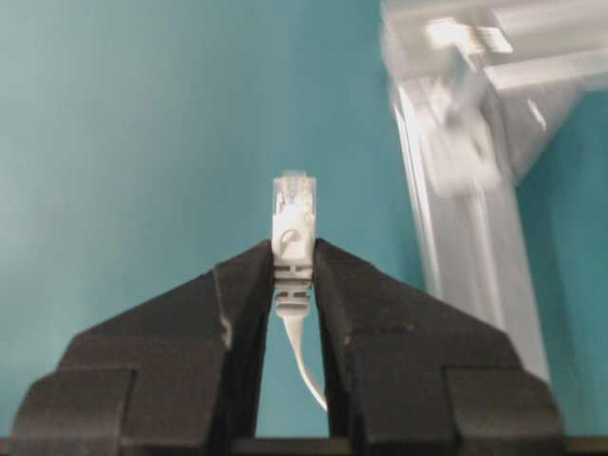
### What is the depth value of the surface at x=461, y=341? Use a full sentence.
The camera is separated from the surface at x=461, y=341 by 3.3 in.

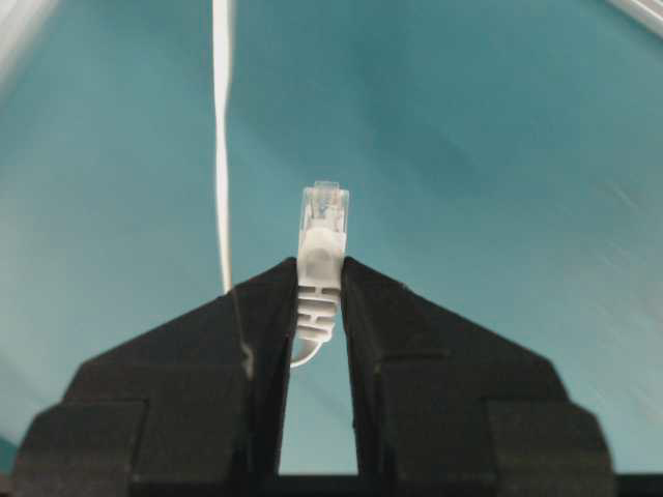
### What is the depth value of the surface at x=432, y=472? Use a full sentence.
The camera is separated from the surface at x=432, y=472 by 2.7 in.

